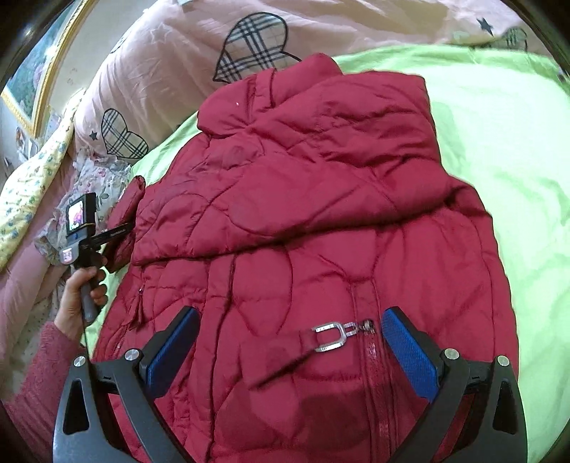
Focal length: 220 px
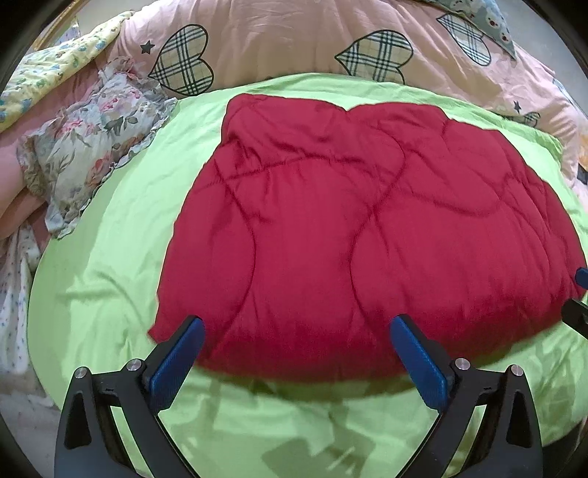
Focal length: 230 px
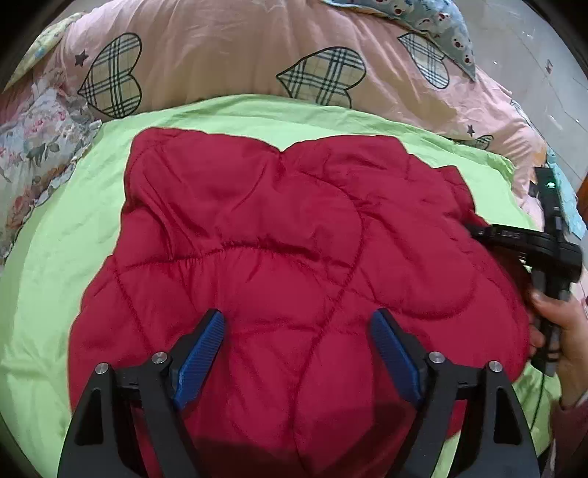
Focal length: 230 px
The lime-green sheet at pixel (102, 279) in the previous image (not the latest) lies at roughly 266mm from the camera.
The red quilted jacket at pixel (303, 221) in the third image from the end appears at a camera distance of 160mm.
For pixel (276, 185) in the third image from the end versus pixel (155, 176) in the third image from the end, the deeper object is pixel (155, 176) in the third image from the end.
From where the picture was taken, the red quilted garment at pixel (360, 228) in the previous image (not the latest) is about 173mm away.
